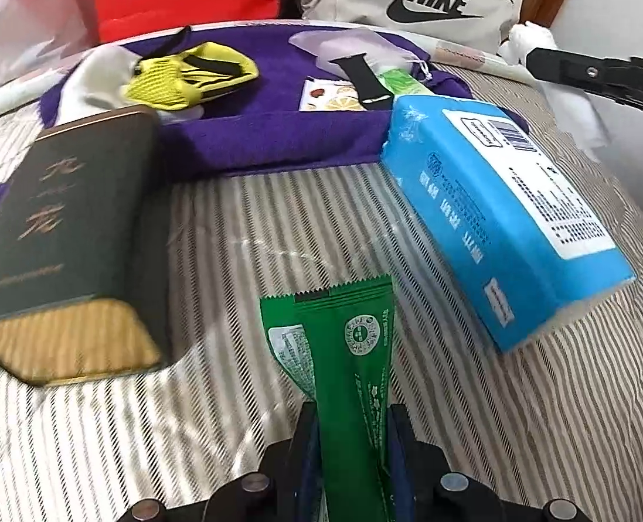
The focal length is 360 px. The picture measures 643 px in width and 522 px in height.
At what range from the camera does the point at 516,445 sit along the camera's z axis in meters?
0.14

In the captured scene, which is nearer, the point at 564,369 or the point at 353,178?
the point at 564,369

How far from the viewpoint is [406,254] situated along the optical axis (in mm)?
200

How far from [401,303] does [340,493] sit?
106 mm

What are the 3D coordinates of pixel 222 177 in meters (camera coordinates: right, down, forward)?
(-0.062, -0.054, 0.218)

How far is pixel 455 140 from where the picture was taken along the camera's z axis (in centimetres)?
17.6

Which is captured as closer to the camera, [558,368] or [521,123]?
[558,368]

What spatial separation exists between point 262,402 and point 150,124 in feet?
0.46

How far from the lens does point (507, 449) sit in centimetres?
13.9

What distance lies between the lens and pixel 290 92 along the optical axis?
288mm

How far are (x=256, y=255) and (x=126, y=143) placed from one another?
0.288 ft

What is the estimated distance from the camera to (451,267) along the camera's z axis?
0.646 ft

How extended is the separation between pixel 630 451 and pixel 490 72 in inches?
19.65

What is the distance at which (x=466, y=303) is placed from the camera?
0.18m

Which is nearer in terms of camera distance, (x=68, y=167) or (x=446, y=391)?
(x=68, y=167)

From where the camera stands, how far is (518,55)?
0.15 metres

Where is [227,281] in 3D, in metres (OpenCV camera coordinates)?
(-0.046, 0.009, 0.174)
